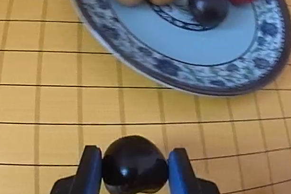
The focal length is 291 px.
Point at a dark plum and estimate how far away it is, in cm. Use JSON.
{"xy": [134, 166], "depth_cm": 11.3}
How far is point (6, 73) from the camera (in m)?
0.16
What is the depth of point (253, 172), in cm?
16.5
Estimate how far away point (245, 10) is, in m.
0.22
